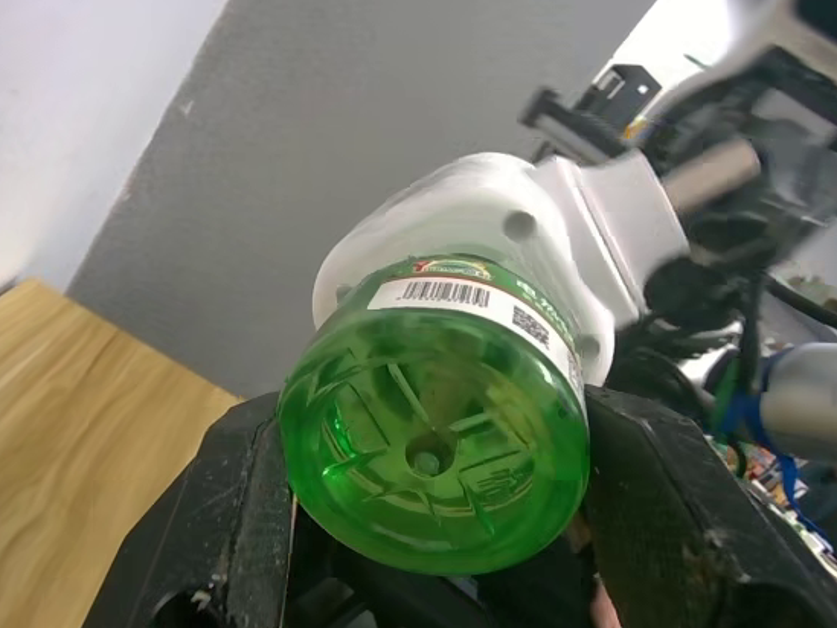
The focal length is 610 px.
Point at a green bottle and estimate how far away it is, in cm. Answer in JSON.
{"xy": [432, 412], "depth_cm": 8.7}
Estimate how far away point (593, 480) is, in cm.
8.7
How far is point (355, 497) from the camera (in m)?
0.10
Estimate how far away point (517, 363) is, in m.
0.08
